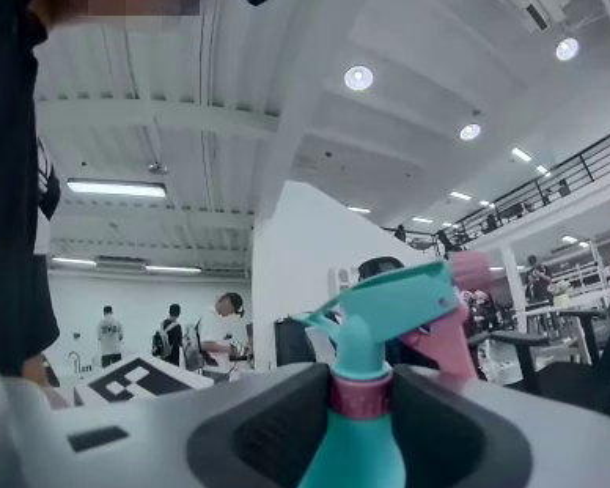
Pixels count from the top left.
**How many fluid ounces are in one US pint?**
16 fluid ounces

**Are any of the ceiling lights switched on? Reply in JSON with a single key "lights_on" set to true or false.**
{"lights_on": true}

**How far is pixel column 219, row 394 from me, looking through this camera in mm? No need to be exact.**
72 millimetres.

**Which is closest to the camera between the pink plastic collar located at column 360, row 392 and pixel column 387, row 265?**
It looks like the pink plastic collar located at column 360, row 392 is nearer.

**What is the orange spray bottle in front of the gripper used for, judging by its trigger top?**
Spraying liquid, but the bottle is teal, not orange.

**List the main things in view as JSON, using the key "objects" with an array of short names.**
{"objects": ["spray bottle", "gripper fingers", "black and white marker", "people", "backpack", "ceiling lights", "white wall", "balcony railing", "chair"]}

